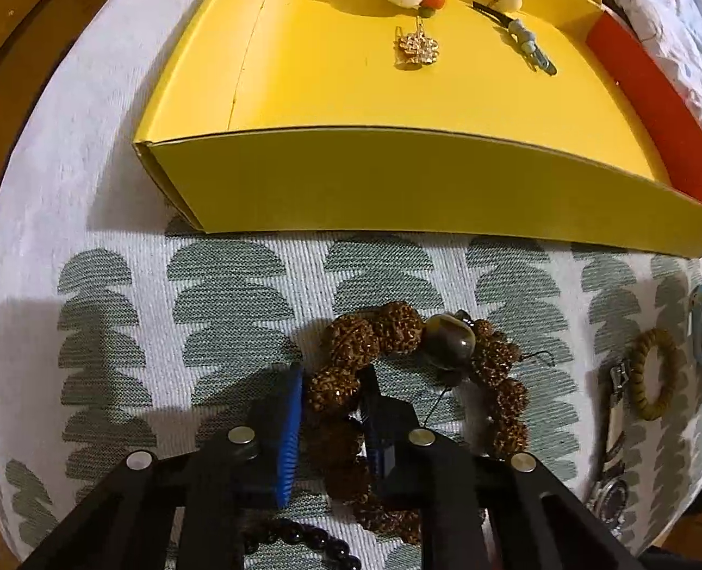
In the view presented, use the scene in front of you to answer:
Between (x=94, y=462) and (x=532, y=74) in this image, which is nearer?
(x=94, y=462)

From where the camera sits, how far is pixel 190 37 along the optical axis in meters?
0.080

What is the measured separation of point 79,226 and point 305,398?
0.125 metres

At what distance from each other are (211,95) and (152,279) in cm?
7.5

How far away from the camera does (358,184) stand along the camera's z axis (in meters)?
0.095

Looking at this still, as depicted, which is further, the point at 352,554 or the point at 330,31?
the point at 330,31

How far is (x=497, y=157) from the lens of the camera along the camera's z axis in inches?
3.26

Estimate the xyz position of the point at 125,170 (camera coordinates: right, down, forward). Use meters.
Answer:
(-0.101, -0.052, 0.120)

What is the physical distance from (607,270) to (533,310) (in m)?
0.058

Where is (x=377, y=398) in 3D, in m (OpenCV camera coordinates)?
(0.008, 0.033, 0.095)

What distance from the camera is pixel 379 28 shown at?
0.530 ft

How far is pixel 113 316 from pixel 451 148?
132 millimetres

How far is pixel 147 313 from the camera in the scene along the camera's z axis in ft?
0.365

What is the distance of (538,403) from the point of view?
5.09 inches

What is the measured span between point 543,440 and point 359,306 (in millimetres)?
108

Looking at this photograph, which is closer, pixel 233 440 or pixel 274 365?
pixel 233 440

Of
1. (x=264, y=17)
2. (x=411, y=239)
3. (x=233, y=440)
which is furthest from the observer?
(x=264, y=17)

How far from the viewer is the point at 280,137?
7.4cm

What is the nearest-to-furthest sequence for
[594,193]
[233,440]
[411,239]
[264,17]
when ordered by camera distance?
[233,440], [594,193], [411,239], [264,17]

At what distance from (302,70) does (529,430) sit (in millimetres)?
204

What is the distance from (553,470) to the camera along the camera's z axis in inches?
4.85

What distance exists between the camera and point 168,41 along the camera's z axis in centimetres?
14.1

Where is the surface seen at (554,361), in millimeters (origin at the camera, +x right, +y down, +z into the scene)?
(96, 35, 134)
